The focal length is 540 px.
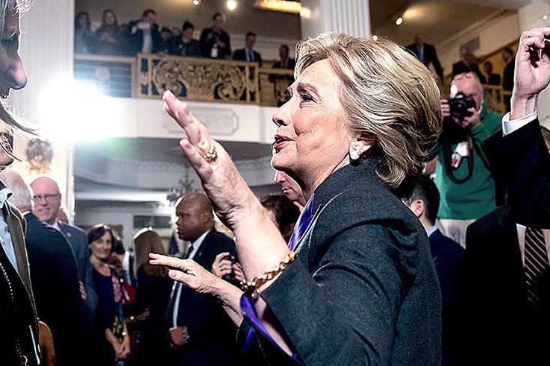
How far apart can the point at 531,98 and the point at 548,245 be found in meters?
0.86

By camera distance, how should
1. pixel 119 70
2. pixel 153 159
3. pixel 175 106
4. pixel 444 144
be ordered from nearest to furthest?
pixel 175 106 < pixel 444 144 < pixel 119 70 < pixel 153 159

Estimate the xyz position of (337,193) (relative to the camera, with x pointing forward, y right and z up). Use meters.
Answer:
(1.04, 0.12, -0.02)

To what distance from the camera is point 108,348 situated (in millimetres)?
4157

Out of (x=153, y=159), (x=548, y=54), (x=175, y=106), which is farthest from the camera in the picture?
(x=153, y=159)

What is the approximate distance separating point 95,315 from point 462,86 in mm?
2729

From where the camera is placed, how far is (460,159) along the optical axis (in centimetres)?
362

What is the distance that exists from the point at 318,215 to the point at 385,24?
13.6 m

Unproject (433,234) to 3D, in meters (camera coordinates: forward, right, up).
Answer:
(2.49, 0.70, -0.23)

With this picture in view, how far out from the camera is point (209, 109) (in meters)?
9.06

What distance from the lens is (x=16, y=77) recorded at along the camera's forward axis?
1.05 m

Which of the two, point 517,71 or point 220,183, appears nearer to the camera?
point 220,183

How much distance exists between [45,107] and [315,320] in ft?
20.9

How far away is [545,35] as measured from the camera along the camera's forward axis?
181cm

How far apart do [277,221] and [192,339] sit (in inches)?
32.8

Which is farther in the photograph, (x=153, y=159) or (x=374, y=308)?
(x=153, y=159)

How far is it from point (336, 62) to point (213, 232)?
2266mm

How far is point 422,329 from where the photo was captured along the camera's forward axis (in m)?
1.00

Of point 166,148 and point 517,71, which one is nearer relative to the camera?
point 517,71

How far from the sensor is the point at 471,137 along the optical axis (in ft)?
11.6

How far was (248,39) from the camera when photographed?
10.6 m

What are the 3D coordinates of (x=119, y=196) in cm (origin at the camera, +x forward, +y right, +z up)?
(1457, -429, -37)

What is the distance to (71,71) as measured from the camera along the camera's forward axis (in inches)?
262
